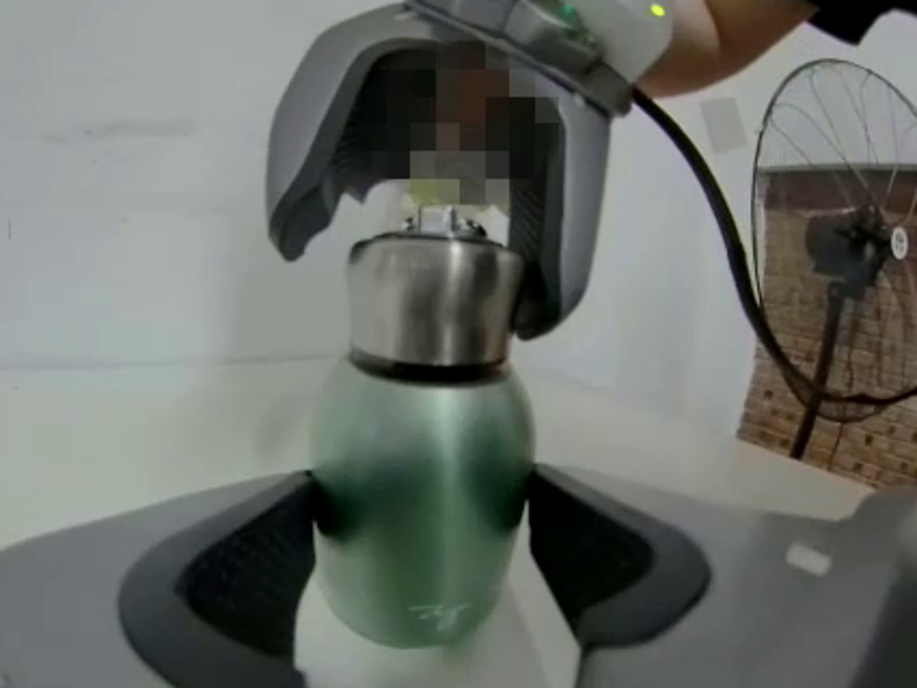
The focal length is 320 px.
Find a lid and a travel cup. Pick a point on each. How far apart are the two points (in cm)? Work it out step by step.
Lid: pixel (432, 305), depth ≈ 8.7 cm
Travel cup: pixel (423, 479), depth ≈ 8.7 cm
Difference across the image ≈ 5.0 cm
Depth difference = 8.7 − 8.7 = 0.0 cm
Distance = √(difference across the image² + depth difference²) = √(5.0² + 0.0²) = 5.0 cm
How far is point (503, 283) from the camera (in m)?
0.093
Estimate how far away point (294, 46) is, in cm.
33.3
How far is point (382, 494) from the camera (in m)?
0.089
